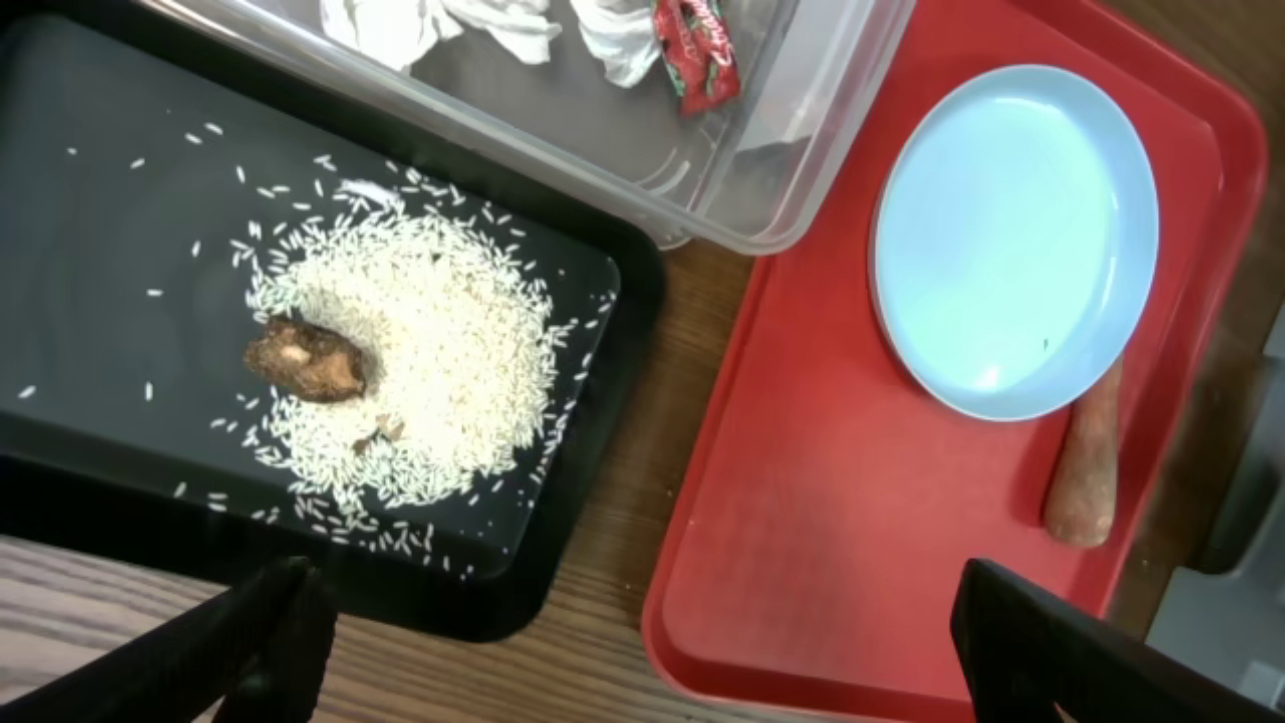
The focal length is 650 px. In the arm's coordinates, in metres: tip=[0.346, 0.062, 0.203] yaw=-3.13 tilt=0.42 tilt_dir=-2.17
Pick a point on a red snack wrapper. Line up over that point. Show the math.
Red snack wrapper: pixel (697, 53)
Going straight down, the gripper lands at: (524, 385)
Offset right in the image ~ 0.068 m
Offset up in the image ~ 0.141 m
Image right, in the arm's axes = (cos(yaw), sin(yaw)) = (cos(-3.13), sin(-3.13)) = (-1.000, -0.012)
Image up, in the arm's axes = (-sin(yaw), cos(yaw)) = (0.012, -1.000)
Move = offset right * image right + offset up * image up = 0.068 * (-1.000, -0.012) + 0.141 * (0.012, -1.000) = (-0.066, -0.142) m
Target = tip + move = (0.346, 0.062) + (-0.066, -0.142) = (0.280, -0.080) m
Distance to move = sqrt((-0.066)**2 + (-0.142)**2) = 0.157 m
Already lined up (within 0.02 m)? 0.157 >= 0.02, so no
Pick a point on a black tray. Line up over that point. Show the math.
Black tray: pixel (105, 221)
Going straight down, the gripper lands at: (524, 385)
Offset right in the image ~ -0.159 m
Offset up in the image ~ 0.068 m
Image right, in the arm's axes = (cos(yaw), sin(yaw)) = (cos(-3.13), sin(-3.13)) = (-1.000, -0.012)
Image up, in the arm's axes = (-sin(yaw), cos(yaw)) = (0.012, -1.000)
Move = offset right * image right + offset up * image up = -0.159 * (-1.000, -0.012) + 0.068 * (0.012, -1.000) = (0.160, -0.066) m
Target = tip + move = (0.346, 0.062) + (0.160, -0.066) = (0.506, -0.004) m
Distance to move = sqrt(0.160**2 + (-0.066)**2) = 0.173 m
Already lined up (within 0.02 m)? 0.173 >= 0.02, so no
